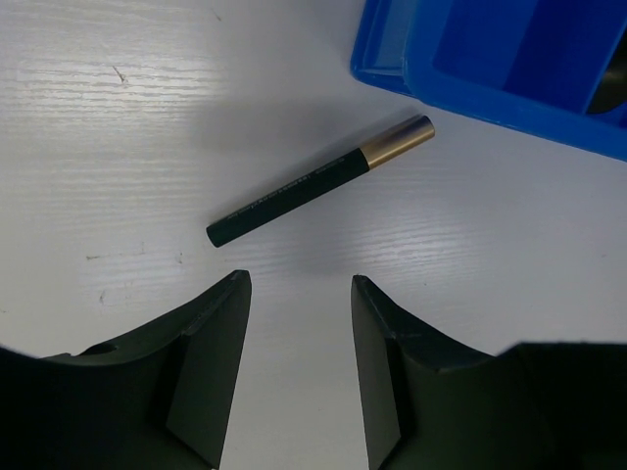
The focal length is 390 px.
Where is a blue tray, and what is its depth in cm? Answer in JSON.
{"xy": [516, 64], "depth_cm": 19.6}
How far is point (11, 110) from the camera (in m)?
0.17
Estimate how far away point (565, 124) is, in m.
0.13
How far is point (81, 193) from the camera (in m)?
0.19
